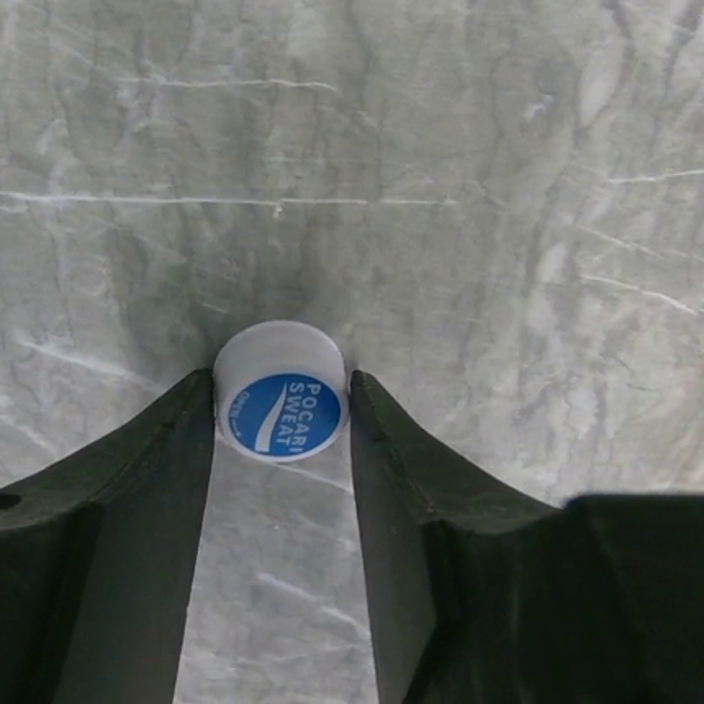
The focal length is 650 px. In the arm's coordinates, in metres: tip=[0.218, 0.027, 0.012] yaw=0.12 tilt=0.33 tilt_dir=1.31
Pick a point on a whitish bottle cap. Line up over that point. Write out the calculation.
Whitish bottle cap: pixel (280, 377)
Spot straight below the gripper: (278, 387)
Error right in the picture ≈ -0.001 m
Error up in the picture ≈ 0.011 m
Picture right, in the arm's axes = (cos(yaw), sin(yaw)) = (cos(0.12), sin(0.12)) = (0.993, 0.120)
Picture up, in the arm's axes = (-sin(yaw), cos(yaw)) = (-0.120, 0.993)
Move = error right · picture right + error up · picture up = -0.001 · (0.993, 0.120) + 0.011 · (-0.120, 0.993) = (-0.002, 0.011) m
New position = tip + move = (0.218, 0.027) + (-0.002, 0.011) = (0.216, 0.038) m
Length of the move = √((-0.002)² + 0.011²) = 0.011 m
Lined up before moving (within 0.02 m)? 0.011 < 0.02, so yes
